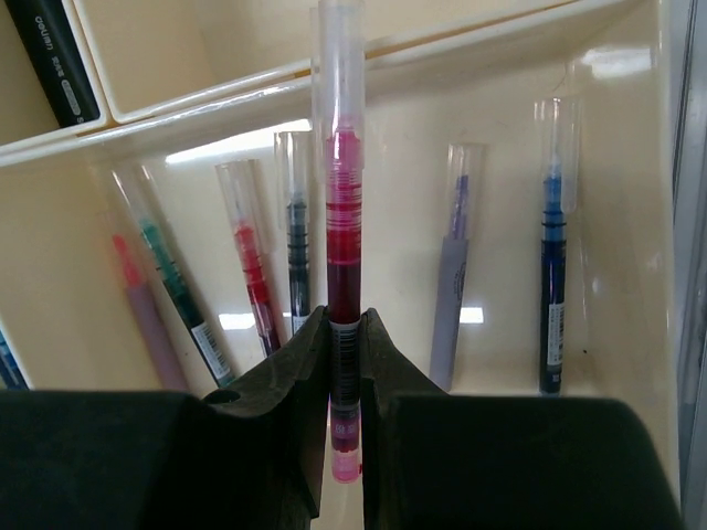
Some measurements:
Query: Which lies at the greater depth: point x=328, y=377 or point x=172, y=213?
A. point x=328, y=377 B. point x=172, y=213
Result: B.
Query: What distance is point x=541, y=266 from the camera at?
A. 114 millimetres B. 187 millimetres C. 42 millimetres D. 69 millimetres
Result: B.
Query: Does point x=208, y=211 sit beyond the 370 millimetres mark from the camera?
A. Yes B. No
Result: B.
Query: Point x=141, y=264 is how far from the camera?
A. 1024 millimetres B. 215 millimetres C. 99 millimetres D. 469 millimetres
Result: B.
Query: What's the distance to point x=108, y=273 from the camera position?
A. 136 millimetres B. 89 millimetres C. 208 millimetres
Result: C.
